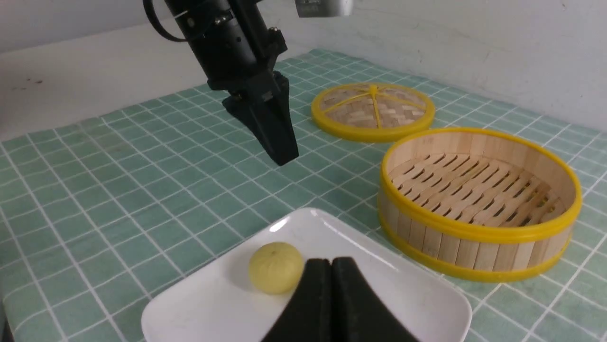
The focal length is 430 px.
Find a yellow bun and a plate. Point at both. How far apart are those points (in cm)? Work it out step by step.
Yellow bun: pixel (276, 266), depth ~ 42.1 cm
Plate: pixel (213, 304), depth ~ 43.8 cm
Difference across the image ~ 7.7 cm
Depth difference = 43.8 - 42.1 = 1.7 cm
Straight-line distance = sqrt(difference across the image**2 + depth difference**2) = sqrt(7.7**2 + 1.7**2) = 7.9 cm
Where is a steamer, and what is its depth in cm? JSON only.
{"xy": [473, 232], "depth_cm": 42.7}
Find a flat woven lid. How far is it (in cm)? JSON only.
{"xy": [373, 109], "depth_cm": 77.9}
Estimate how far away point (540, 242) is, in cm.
43.2
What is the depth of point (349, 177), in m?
0.644
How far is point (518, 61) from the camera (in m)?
0.799
